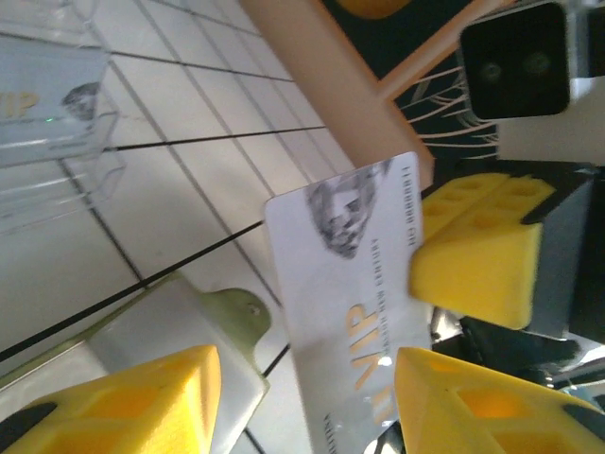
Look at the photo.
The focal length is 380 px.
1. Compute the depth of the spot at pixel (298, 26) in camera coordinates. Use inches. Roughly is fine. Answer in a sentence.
The distance from the camera to the spot at pixel (298, 26) comes out to 27 inches.
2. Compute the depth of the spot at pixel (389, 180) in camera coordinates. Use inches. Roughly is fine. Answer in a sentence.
The distance from the camera to the spot at pixel (389, 180) comes out to 4 inches.
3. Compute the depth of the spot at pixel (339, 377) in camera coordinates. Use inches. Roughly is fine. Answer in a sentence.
The distance from the camera to the spot at pixel (339, 377) comes out to 4 inches.
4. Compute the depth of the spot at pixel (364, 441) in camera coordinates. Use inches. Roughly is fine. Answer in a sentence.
The distance from the camera to the spot at pixel (364, 441) comes out to 4 inches.
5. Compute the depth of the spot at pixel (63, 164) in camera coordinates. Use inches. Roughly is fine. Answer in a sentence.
The distance from the camera to the spot at pixel (63, 164) comes out to 9 inches.
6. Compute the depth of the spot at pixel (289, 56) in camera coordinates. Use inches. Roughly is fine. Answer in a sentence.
The distance from the camera to the spot at pixel (289, 56) comes out to 28 inches.
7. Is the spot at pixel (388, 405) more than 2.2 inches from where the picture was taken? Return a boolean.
True
